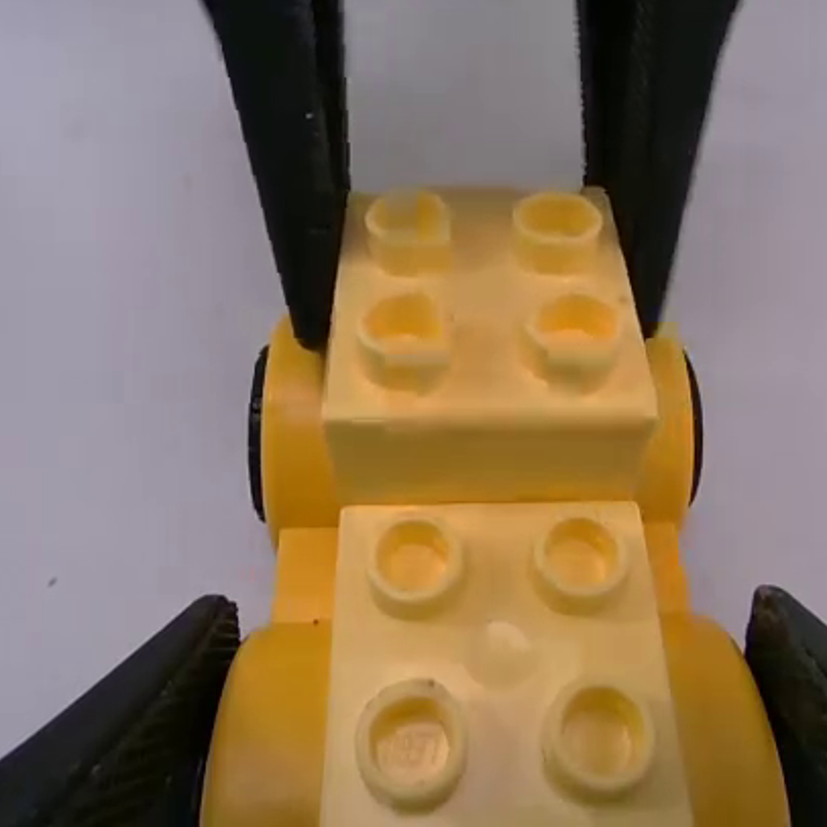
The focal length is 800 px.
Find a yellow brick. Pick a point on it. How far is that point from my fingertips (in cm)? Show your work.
Where the fingertips would meet: at (491, 640), depth ~ 9.5 cm
Yellow brick: at (498, 695), depth ~ 7.1 cm
Ahead = object depth - fingertip depth = 7.1 - 9.5 = -2.4 cm
Right of the fingertips ~ 0.0 cm
Down from the fingertips ~ -0.4 cm
Straight-line distance = sqrt(ahead**2 + right**2 + down**2) = sqrt((-2.4)**2 + 0.0**2 + (-0.4)**2) = 2.4 cm
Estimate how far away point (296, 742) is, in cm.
7.3
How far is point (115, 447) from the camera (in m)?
0.13
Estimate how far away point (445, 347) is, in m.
0.08
